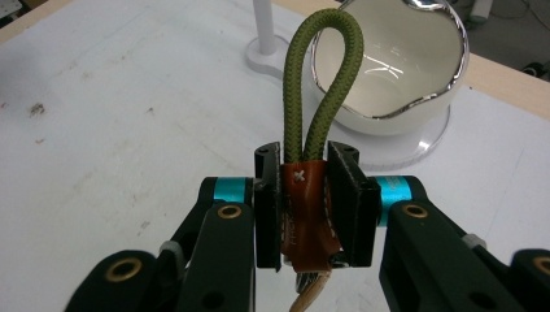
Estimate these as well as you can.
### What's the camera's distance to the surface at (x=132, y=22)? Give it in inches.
Around 17.2 in.

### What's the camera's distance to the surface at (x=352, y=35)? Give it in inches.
Around 4.0 in.

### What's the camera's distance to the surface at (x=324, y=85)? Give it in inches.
Around 10.4 in.

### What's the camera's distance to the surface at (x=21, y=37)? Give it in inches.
Around 17.4 in.

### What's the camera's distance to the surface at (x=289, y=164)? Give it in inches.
Around 3.9 in.

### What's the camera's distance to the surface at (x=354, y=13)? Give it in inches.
Around 10.6 in.

